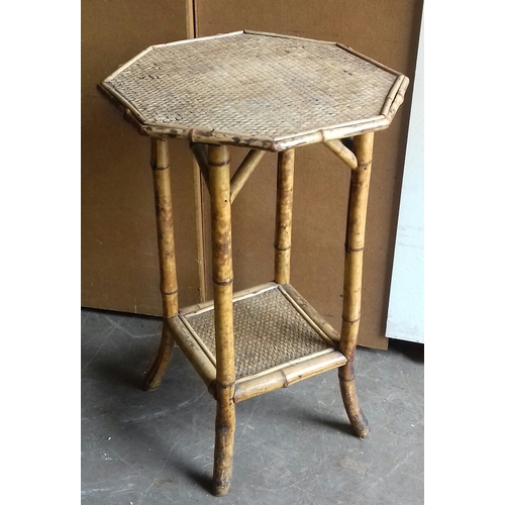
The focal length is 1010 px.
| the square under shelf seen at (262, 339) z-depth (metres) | 1.852 |
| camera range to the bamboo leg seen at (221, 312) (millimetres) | 1628 |
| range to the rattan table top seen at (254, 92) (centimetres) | 155.7 |
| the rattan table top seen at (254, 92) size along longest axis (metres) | 0.471 |
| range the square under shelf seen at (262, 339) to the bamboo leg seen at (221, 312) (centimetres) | 24.2 |
